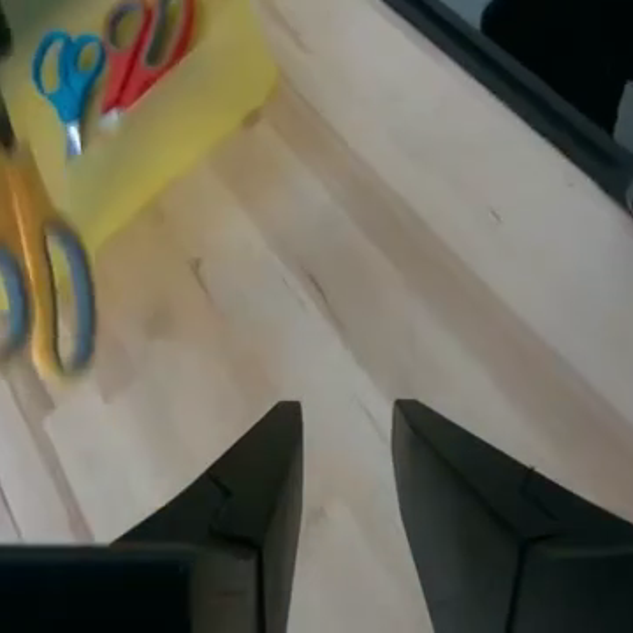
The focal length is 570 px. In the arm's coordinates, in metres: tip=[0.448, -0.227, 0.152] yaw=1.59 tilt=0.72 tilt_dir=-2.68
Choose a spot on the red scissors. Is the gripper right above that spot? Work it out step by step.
Red scissors: pixel (134, 55)
Spot straight below the gripper: (449, 461)
Offset right in the image ~ -0.184 m
Offset up in the image ~ 0.270 m
Image right, in the arm's axes = (cos(yaw), sin(yaw)) = (cos(1.59), sin(1.59)) = (-0.019, 1.000)
Image up, in the arm's axes = (-sin(yaw), cos(yaw)) = (-1.000, -0.019)
Move = offset right * image right + offset up * image up = -0.184 * (-0.019, 1.000) + 0.270 * (-1.000, -0.019) = (-0.267, -0.189) m
New position = tip + move = (0.448, -0.227) + (-0.267, -0.189) = (0.181, -0.416) m
Length of the move = sqrt((-0.267)**2 + (-0.189)**2) = 0.327 m
Lined up (within 0.02 m)? 0.327 >= 0.02, so no
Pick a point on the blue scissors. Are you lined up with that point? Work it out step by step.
Blue scissors: pixel (78, 78)
Spot straight below the gripper: (449, 461)
Offset right in the image ~ -0.231 m
Offset up in the image ~ 0.265 m
Image right, in the arm's axes = (cos(yaw), sin(yaw)) = (cos(1.59), sin(1.59)) = (-0.019, 1.000)
Image up, in the arm's axes = (-sin(yaw), cos(yaw)) = (-1.000, -0.019)
Move = offset right * image right + offset up * image up = -0.231 * (-0.019, 1.000) + 0.265 * (-1.000, -0.019) = (-0.261, -0.236) m
New position = tip + move = (0.448, -0.227) + (-0.261, -0.236) = (0.187, -0.463) m
Length of the move = sqrt((-0.261)**2 + (-0.236)**2) = 0.352 m
Lined up (within 0.02 m)? 0.352 >= 0.02, so no
